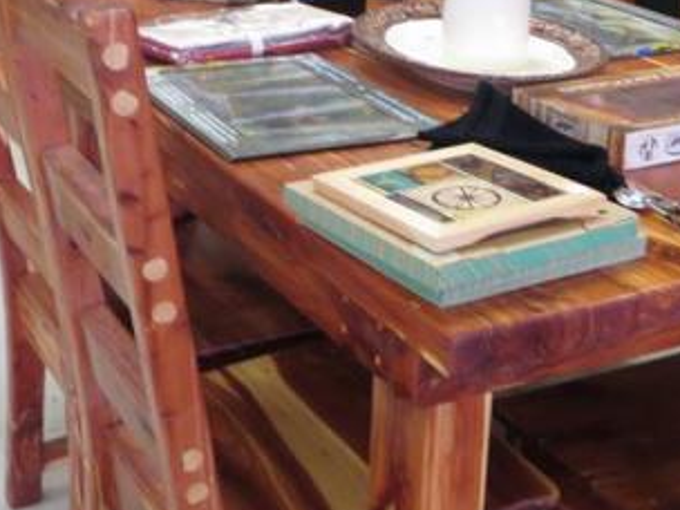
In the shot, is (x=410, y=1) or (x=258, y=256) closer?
(x=258, y=256)

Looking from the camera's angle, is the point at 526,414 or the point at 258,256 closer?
the point at 258,256

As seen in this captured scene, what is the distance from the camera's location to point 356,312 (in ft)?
3.75

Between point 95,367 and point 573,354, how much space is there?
1.79 feet

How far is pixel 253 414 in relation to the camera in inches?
61.7

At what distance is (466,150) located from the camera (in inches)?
52.2

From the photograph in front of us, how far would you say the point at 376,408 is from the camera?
126cm

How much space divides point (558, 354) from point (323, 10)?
1103 millimetres

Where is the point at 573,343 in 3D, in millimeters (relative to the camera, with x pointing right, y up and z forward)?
(199, -75, 1109)

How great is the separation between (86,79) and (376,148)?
0.48 m

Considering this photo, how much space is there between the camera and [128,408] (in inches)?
51.6

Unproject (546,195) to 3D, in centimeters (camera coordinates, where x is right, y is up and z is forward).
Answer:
(19, 5, 119)

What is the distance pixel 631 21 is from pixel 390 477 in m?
1.07

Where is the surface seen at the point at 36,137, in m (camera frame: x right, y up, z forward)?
(-0.30, 0.12, 1.31)

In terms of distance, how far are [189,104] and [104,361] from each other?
373 millimetres

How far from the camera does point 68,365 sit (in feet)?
4.91

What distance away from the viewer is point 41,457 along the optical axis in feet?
7.21

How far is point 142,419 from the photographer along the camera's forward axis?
1279 mm

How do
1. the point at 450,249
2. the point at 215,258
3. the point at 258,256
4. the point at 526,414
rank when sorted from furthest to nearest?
the point at 215,258
the point at 526,414
the point at 258,256
the point at 450,249

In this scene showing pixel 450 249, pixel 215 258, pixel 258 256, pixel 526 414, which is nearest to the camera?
pixel 450 249

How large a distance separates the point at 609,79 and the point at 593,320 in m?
0.68

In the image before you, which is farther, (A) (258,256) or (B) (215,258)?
(B) (215,258)

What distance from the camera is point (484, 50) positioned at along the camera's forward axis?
5.63ft
